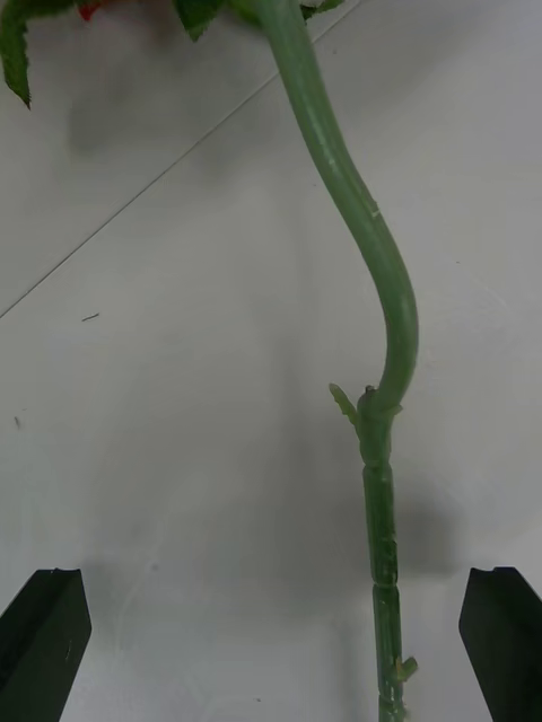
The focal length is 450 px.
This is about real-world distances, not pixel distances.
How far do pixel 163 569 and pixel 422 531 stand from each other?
0.066m

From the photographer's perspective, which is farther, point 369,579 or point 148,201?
point 369,579

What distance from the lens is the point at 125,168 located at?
0.299ft

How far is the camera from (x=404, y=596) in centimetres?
11.4

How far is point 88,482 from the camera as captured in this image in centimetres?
10.8

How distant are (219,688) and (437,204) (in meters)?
0.137

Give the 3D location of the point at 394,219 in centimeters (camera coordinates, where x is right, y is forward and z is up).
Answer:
(2.7, 9.3, 3.0)

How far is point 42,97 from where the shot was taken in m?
0.088

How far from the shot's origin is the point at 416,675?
0.394 ft

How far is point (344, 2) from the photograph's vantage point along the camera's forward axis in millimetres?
84

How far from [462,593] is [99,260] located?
4.77 inches

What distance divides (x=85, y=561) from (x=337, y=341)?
0.278 ft

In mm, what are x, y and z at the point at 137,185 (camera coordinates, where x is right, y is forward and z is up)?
(-27, 92, 37)

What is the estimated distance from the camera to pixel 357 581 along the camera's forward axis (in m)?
0.113

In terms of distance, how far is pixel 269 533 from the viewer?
4.35 inches

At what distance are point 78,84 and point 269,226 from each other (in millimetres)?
47

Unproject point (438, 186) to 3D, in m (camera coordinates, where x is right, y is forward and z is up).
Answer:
(0.036, 0.091, 0.036)

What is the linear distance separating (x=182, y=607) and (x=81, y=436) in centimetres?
5.3

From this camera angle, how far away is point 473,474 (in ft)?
0.348

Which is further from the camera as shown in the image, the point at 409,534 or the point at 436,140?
the point at 409,534
